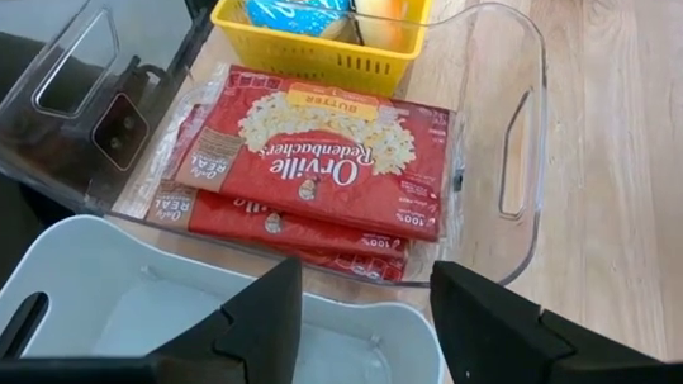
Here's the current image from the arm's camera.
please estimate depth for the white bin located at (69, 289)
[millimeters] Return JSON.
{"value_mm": 207}
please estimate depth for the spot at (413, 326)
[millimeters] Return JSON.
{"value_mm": 180}
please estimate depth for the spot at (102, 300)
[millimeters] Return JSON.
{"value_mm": 232}
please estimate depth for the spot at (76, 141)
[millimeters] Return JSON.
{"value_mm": 238}
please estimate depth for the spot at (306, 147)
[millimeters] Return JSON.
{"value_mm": 253}
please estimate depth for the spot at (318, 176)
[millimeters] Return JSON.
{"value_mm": 244}
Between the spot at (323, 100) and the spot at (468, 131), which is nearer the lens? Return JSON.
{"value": "spot at (323, 100)"}
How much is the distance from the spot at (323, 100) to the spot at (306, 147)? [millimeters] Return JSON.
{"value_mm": 41}
